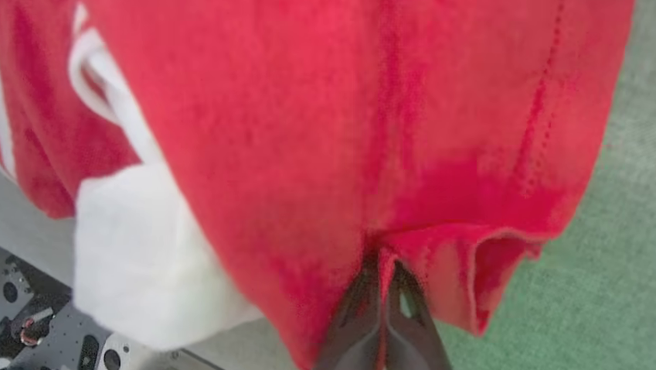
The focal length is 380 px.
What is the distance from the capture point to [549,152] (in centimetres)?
8.0

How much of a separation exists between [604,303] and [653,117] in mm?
47

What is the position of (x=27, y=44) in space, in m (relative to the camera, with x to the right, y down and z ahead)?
(-0.089, -0.042, 0.124)

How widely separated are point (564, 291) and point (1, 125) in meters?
0.17

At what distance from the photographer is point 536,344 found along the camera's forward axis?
9.7cm

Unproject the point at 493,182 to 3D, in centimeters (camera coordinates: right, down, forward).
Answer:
(3.9, -0.1, 8.6)

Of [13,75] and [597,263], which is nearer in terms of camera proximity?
[597,263]

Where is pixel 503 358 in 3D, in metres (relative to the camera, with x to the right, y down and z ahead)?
(0.050, 0.049, 0.102)

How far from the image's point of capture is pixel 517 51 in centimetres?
7.8

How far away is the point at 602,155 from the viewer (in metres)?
0.08

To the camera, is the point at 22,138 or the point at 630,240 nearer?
the point at 630,240

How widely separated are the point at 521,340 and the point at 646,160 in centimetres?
5.6

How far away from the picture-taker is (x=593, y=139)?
0.251 ft

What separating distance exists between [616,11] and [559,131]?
26 millimetres

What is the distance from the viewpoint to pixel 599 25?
0.236ft

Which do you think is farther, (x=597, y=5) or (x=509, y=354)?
(x=509, y=354)

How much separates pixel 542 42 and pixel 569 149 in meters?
0.02

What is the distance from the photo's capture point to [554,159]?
8.0 cm

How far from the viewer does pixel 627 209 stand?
0.08 meters

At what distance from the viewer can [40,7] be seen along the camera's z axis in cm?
12.2
